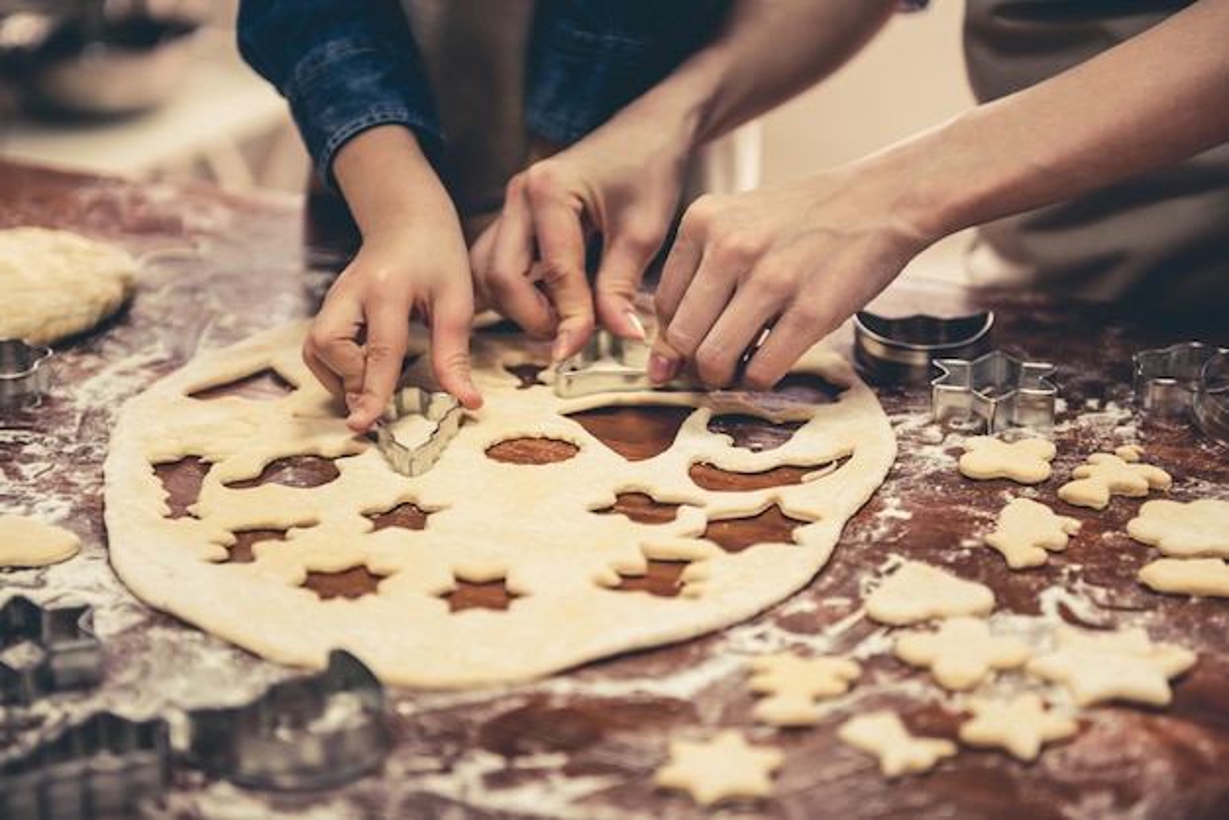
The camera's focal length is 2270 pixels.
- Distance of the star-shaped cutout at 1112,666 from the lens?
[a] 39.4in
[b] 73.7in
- a
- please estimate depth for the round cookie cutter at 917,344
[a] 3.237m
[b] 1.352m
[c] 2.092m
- b
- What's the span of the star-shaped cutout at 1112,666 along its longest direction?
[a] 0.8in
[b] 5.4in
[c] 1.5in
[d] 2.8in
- d
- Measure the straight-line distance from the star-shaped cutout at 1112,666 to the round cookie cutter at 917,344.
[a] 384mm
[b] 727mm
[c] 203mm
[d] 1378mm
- a
